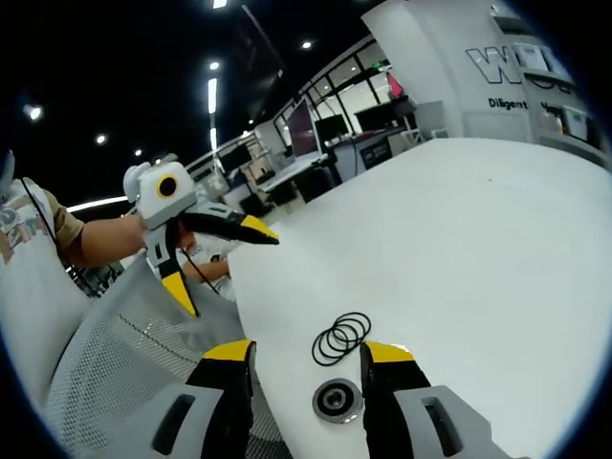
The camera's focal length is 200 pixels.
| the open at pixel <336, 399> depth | 5 inches |
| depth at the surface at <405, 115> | 68 inches |
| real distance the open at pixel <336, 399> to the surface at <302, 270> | 9 inches |
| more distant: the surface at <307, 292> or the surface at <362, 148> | the surface at <362, 148> |
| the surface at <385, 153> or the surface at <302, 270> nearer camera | the surface at <302, 270> |
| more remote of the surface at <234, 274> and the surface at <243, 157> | the surface at <243, 157> |
